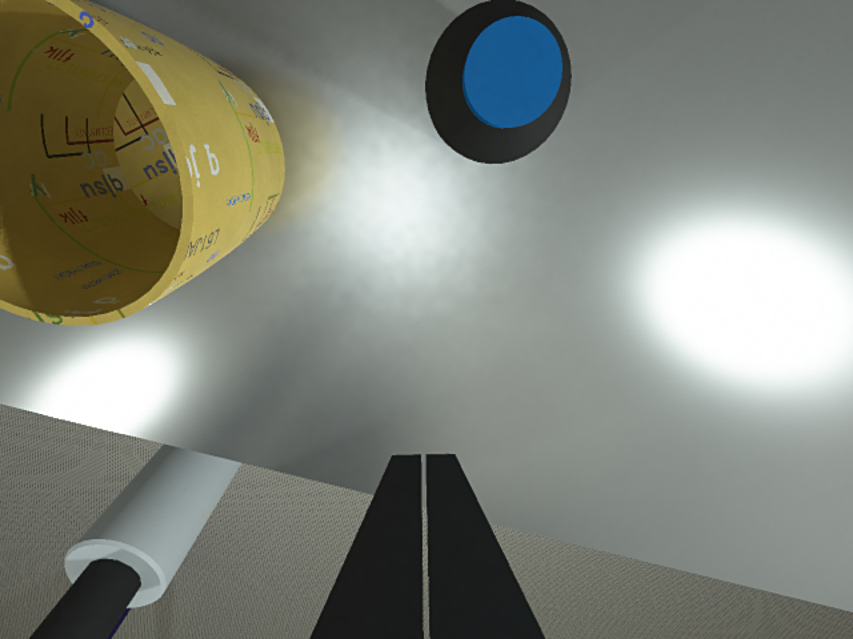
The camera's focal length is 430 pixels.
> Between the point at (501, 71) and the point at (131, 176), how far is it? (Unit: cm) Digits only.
24
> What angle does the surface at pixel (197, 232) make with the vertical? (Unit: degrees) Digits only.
0
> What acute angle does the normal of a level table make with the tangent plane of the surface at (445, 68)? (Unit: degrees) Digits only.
32
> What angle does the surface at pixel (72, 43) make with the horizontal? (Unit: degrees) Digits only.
86
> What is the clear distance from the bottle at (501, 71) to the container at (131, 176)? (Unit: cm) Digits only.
8
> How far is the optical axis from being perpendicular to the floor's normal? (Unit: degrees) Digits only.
67
